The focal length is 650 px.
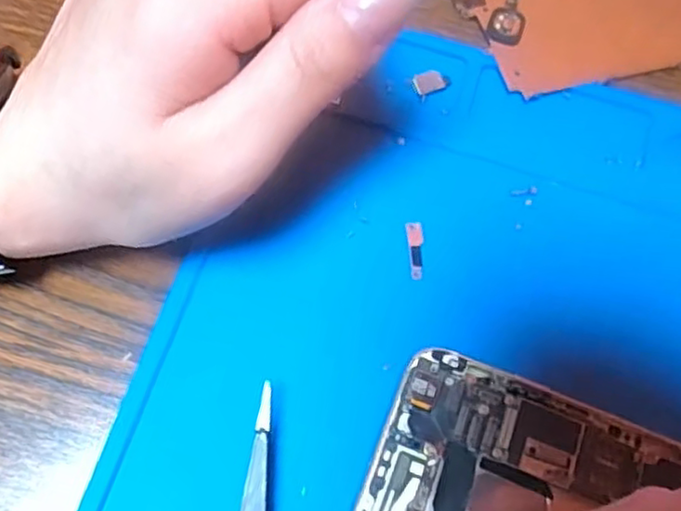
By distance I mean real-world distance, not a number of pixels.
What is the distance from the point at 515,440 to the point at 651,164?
105 mm

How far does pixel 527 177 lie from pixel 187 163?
0.119 meters

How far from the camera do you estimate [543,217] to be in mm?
208

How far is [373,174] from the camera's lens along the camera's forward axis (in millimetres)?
209

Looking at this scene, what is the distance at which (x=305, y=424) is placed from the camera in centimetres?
18.2

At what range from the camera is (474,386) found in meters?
0.184

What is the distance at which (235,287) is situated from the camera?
194mm

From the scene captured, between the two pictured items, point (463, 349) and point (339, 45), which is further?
point (463, 349)

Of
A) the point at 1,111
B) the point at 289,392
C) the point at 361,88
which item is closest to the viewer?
the point at 1,111

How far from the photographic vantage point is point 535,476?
17.6 centimetres

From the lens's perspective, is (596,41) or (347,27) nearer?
(347,27)

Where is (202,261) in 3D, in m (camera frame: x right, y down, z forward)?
(-0.041, 0.002, 0.195)

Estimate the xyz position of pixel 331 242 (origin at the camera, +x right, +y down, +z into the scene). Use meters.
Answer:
(-0.003, -0.004, 0.200)

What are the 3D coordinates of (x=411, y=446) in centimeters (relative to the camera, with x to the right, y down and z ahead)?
(1.9, 5.2, 17.9)

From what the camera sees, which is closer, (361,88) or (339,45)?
(339,45)

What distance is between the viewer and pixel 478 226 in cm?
20.6

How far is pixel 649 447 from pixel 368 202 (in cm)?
10.5

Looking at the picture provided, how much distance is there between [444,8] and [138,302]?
14.8cm

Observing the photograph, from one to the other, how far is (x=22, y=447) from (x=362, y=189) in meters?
0.122

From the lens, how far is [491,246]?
8.03 inches

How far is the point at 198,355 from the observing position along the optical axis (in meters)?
0.187

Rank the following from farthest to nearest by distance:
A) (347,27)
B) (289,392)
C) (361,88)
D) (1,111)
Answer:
1. (361,88)
2. (289,392)
3. (1,111)
4. (347,27)

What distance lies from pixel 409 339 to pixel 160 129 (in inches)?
3.73
